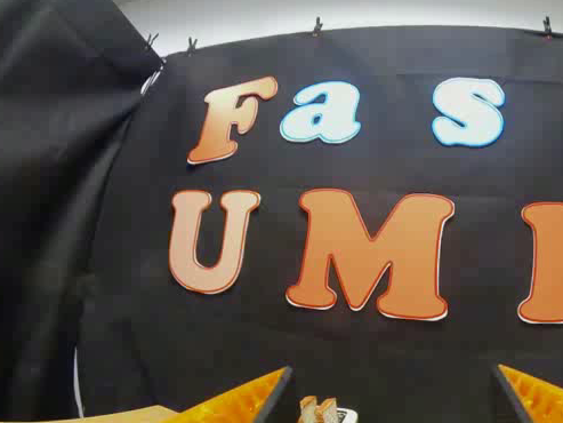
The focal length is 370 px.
[request] Which lies at a shorter distance from the camera: the spot at 202,160 or the spot at 219,25?
[reply] The nearer one is the spot at 202,160.
[request] Which lies at a shorter distance from the camera: the spot at 166,158 or the spot at 167,30?
[reply] The nearer one is the spot at 166,158.
[request] Which lies at a shorter distance from the camera: the spot at 110,364 or the spot at 407,199?
[reply] The nearer one is the spot at 407,199.
[request] Could you estimate how far the spot at 400,138 is from the camera?
[reply] 34 inches or so.
[request] I'm wondering how far the spot at 167,30 is from the spot at 400,138.
[reply] Just about 86 inches.
